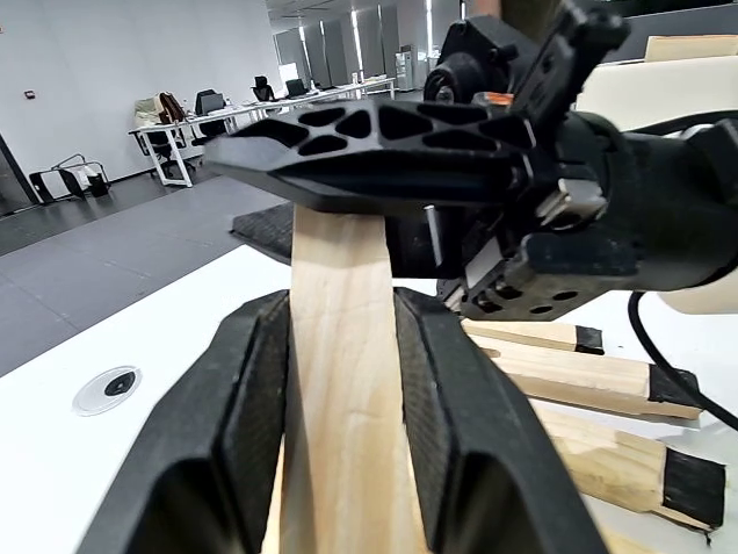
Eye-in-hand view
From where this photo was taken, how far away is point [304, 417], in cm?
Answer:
I'd say 8 centimetres.
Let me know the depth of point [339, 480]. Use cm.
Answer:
About 7 centimetres from the camera.
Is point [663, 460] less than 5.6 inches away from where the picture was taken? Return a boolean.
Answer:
False
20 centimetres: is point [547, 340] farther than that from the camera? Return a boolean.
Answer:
True
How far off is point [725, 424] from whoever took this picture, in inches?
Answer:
Somewhere near 8 inches.
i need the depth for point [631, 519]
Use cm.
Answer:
Around 18 centimetres.
